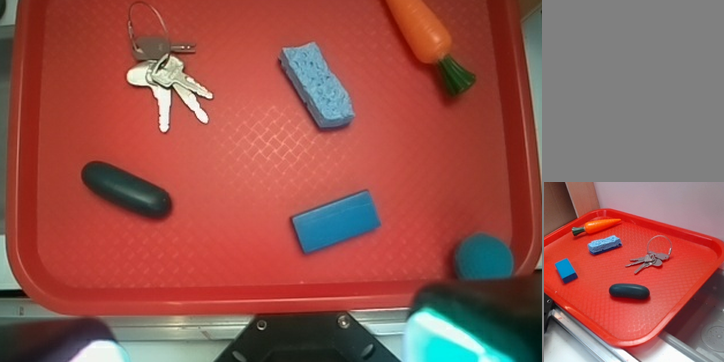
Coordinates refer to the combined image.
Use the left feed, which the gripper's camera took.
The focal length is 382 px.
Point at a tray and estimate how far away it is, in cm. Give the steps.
Location: (242, 236)
Opposite edges: (9, 128), (532, 117)
Size in the image = √((532 - 9)² + (128 - 117)²) = 523 px
Real size ≈ 41.1 cm
Distance = focal length · real size / size in the image = 382 · 41.1 / 523 = 30.0 cm
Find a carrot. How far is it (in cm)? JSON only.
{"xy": [418, 15], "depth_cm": 29.1}
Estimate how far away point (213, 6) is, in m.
0.30
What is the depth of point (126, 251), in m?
0.29
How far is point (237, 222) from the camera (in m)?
0.29
